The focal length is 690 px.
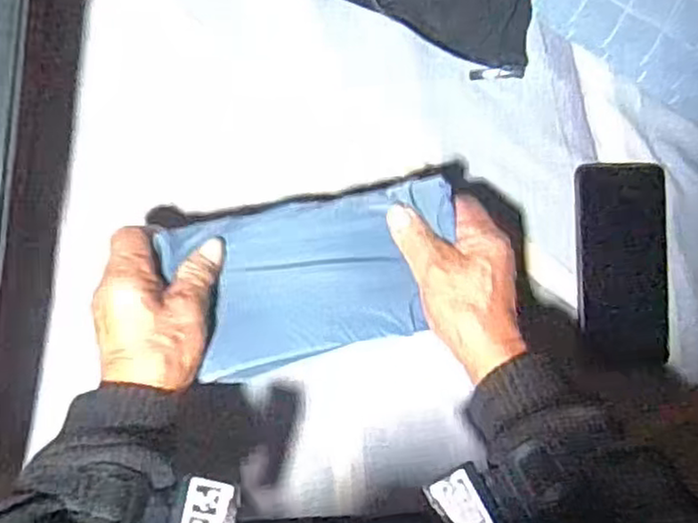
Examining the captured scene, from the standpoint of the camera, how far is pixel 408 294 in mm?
491

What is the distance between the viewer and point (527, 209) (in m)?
0.575

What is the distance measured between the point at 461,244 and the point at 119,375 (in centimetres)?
24.2

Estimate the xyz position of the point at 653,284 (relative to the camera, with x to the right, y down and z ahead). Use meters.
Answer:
(0.258, 0.019, 0.592)

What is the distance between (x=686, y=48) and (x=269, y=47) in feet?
1.108

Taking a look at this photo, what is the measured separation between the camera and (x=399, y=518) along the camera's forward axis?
0.556 metres

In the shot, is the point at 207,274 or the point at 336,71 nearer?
the point at 207,274

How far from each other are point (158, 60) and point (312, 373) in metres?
0.279

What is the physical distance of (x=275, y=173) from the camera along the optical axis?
57.3cm

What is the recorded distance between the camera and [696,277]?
0.592 metres

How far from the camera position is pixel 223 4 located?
559mm

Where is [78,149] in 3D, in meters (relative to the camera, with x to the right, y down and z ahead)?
(-0.206, -0.085, 0.526)

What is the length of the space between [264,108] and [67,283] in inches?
8.24

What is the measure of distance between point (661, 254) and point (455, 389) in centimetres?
21.2

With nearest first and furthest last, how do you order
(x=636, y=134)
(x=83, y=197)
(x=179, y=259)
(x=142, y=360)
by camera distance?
1. (x=142, y=360)
2. (x=179, y=259)
3. (x=83, y=197)
4. (x=636, y=134)

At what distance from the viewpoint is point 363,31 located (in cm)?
57.1

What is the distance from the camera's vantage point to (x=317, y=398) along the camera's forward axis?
56.2 cm

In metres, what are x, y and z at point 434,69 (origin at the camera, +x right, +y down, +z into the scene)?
(0.071, -0.158, 0.573)

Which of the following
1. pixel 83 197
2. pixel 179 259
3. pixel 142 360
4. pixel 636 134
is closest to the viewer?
pixel 142 360

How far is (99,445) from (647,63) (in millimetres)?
500

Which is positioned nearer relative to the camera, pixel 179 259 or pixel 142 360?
pixel 142 360

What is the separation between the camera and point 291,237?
1.639 ft

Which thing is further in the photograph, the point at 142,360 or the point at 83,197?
the point at 83,197
